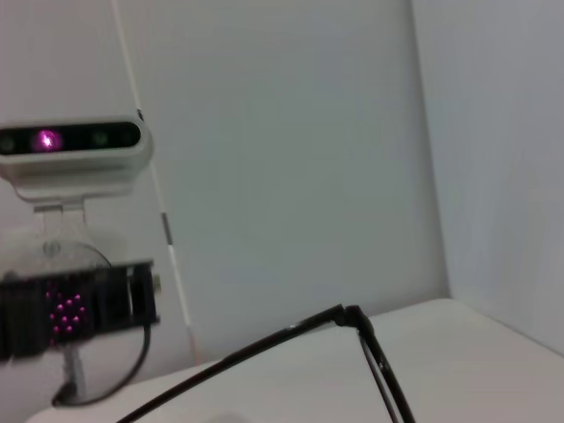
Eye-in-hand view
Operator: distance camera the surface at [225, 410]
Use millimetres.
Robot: 657
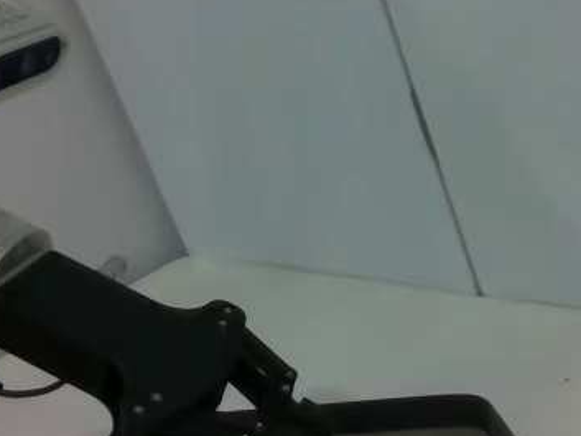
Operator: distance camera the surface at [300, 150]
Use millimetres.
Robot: 771
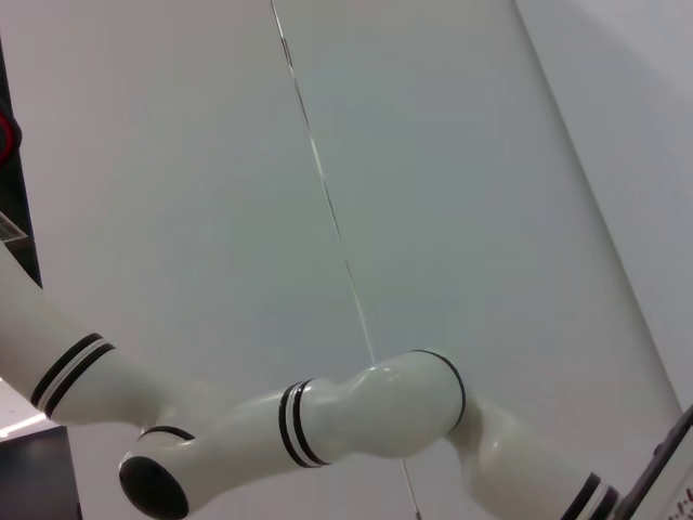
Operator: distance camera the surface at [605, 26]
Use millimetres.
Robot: 918
